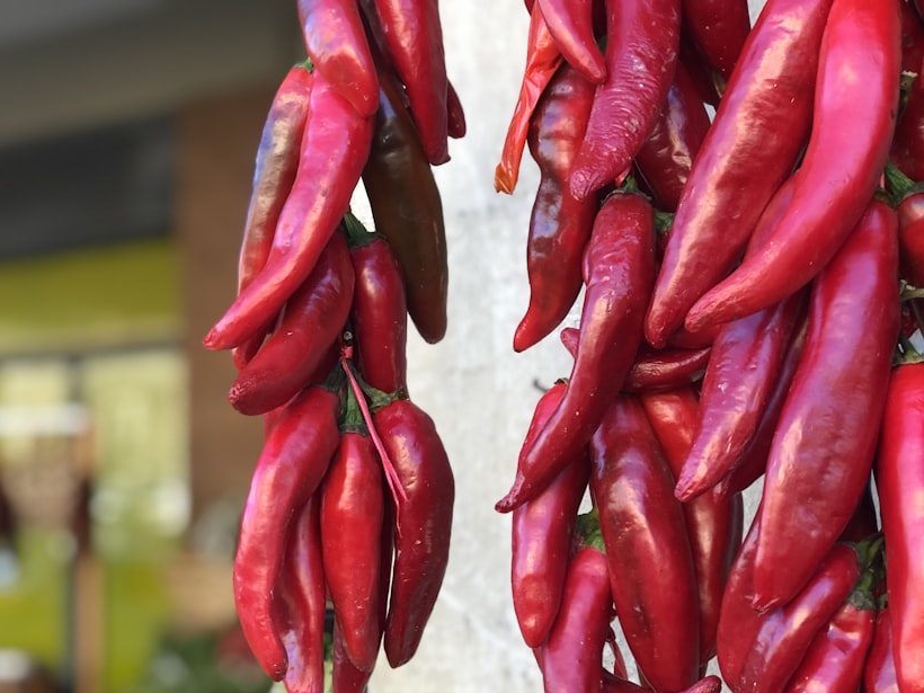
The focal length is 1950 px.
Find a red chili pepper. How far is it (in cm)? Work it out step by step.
Position in the image: (831, 409)
Edge pixels: (773, 605), (885, 206)
Apparent span = √((885 - 773)² + (605 - 206)²) = 414 px
True span ≈ 12.3 cm
Depth = focal length × true span / apparent span = 1950 × 12.3 / 414 = 57.9 cm
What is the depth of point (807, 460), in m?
0.58
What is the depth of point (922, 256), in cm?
59.2
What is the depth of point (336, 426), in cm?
69.3
